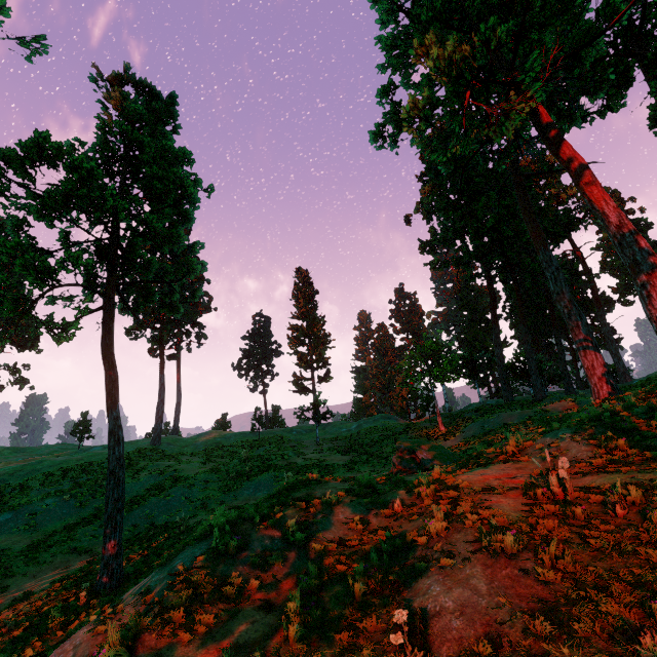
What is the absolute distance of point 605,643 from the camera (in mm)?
3535

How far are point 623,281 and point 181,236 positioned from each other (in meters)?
57.2

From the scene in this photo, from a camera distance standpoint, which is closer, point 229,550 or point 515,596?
point 515,596

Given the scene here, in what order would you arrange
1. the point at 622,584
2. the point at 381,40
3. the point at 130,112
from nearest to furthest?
the point at 622,584
the point at 381,40
the point at 130,112

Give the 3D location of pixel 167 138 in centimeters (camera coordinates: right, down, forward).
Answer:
(-828, -981, 1692)

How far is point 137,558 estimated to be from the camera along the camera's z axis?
13.2 metres

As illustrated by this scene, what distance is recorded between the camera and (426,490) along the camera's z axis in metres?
8.30

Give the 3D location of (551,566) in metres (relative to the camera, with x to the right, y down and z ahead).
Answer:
(3.24, 3.44, 4.76)

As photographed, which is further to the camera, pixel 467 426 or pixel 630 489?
pixel 467 426

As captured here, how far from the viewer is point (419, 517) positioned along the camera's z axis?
301 inches

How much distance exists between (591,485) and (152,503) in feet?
71.3

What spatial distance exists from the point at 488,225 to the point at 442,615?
79.8 ft

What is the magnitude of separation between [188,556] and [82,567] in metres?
10.7

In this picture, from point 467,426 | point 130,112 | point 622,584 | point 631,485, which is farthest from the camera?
point 467,426

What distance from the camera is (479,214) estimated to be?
2662 cm

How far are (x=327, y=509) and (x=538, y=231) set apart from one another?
2006 cm

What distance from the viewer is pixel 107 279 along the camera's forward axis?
14.0 m

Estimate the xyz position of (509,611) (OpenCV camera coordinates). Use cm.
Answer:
(235, 367, 426)

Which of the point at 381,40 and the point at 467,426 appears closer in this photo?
the point at 381,40

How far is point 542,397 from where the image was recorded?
82.9ft

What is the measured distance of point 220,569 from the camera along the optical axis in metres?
6.95

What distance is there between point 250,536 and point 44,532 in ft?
59.7

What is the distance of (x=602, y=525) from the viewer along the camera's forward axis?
5320mm
